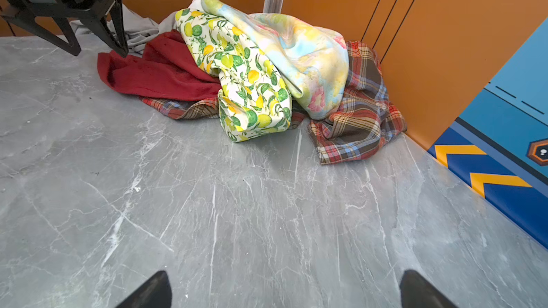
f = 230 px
If someone slid the pastel floral cloth at (294,44) over to the red-brown plaid cloth at (359,113), would it travel up or down in the frame?
Answer: down
Which way does the red-brown plaid cloth at (359,113) need to move, left or right, to be horizontally centred in the photo?
Answer: left
State which side of the image the pastel floral cloth at (294,44) should be moved toward to align with the gripper.
Answer: left
